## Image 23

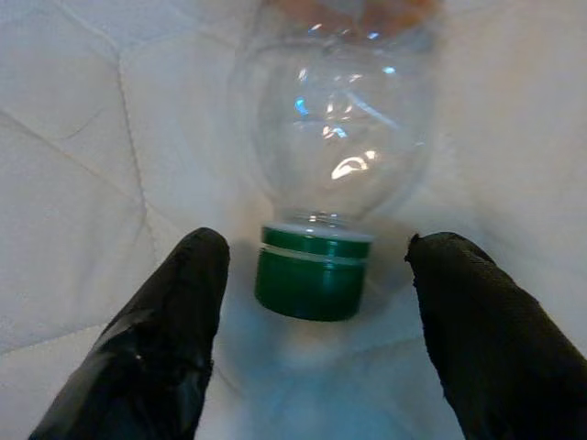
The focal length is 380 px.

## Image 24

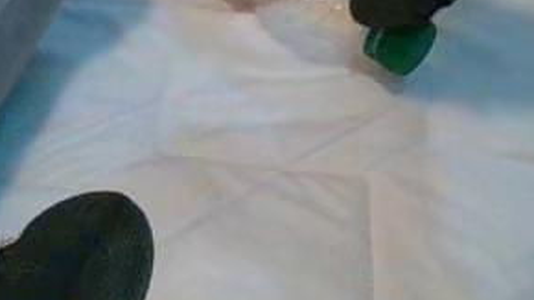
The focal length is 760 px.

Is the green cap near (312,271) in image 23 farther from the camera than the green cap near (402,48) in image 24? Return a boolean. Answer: False
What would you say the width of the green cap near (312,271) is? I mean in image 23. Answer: 2.8 cm
